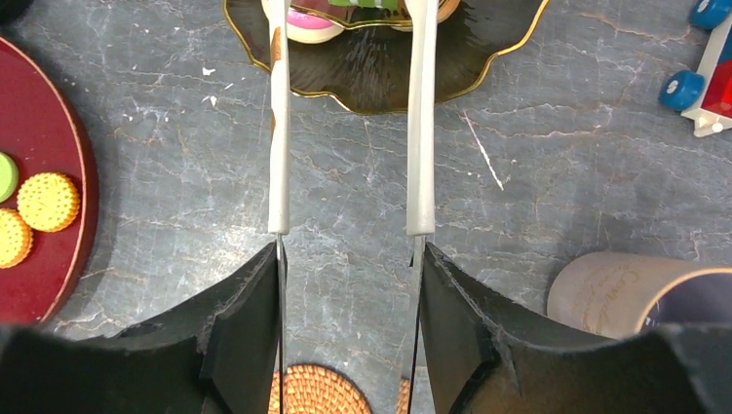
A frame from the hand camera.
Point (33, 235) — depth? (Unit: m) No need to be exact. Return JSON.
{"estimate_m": 0.34}
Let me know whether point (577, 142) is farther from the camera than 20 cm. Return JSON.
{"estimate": true}
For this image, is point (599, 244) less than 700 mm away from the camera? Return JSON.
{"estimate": true}
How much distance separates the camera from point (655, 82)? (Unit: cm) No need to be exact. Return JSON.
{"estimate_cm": 32}
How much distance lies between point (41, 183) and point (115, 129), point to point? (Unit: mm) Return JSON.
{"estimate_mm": 71}
